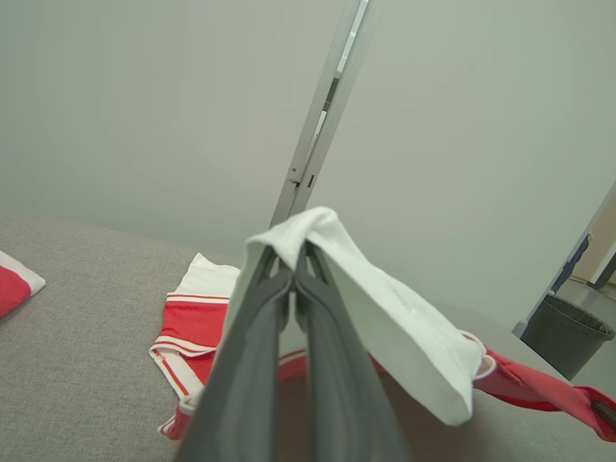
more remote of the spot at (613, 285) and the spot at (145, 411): The spot at (613, 285)
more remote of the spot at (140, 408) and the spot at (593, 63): The spot at (593, 63)
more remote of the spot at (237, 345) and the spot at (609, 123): The spot at (609, 123)
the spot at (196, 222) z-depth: 31.3 in
